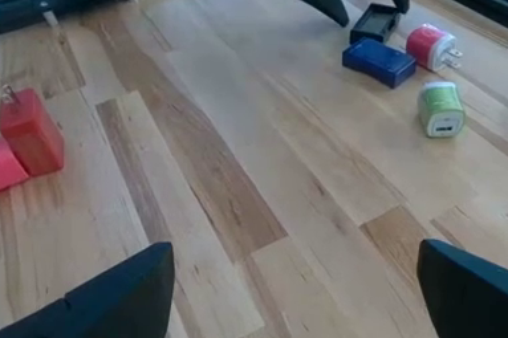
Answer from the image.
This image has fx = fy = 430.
Assuming grippers parked at each side edge of the image and the closer one picks things up, will the left gripper pick up the blue block at (369, 57)?
=> no
If the red block at (27, 127) were pushed to the left in the image, would it end up nearer the photo's centre?
=> no
Panning which way, left or right, would be sensible if you want the blue block at (369, 57) centred in the shot?
=> right
If detections are sorted by top-left-origin y in ascending order, which comes first, the red block at (27, 127) or the blue block at (369, 57)?
=> the blue block
